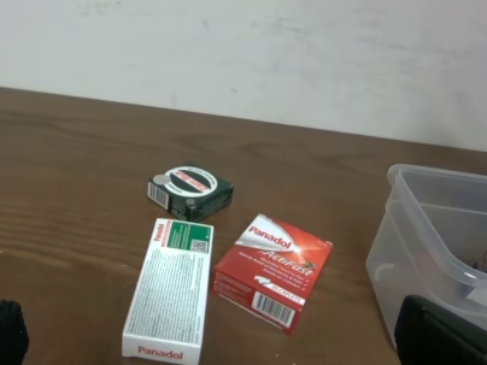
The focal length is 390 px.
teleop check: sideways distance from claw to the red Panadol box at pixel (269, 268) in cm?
right 5.2cm

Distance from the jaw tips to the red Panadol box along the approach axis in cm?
17.0cm

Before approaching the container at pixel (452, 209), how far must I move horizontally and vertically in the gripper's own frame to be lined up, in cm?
right 21.4cm; down 9.5cm

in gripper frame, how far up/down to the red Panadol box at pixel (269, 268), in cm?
down 12.0cm

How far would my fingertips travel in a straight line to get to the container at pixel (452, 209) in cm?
31.9cm

